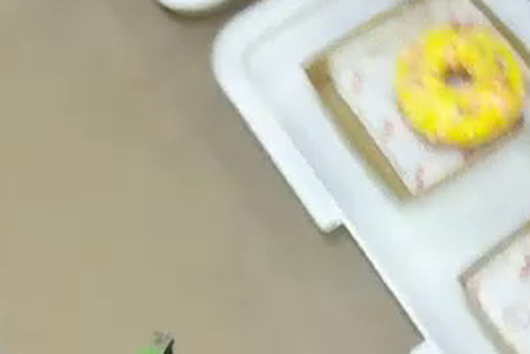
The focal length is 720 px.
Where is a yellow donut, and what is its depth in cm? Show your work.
Position in the image: (459, 76)
Edge pixels: (396, 87), (523, 87)
Span in the image = 523 − 396 = 127 px
True span ≈ 9.0 cm
Depth = focal length × true span / span in the image = 720 × 9.0 / 127 = 51.0 cm
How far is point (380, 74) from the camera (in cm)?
53.4
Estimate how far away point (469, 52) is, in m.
0.50
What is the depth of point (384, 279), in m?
0.46
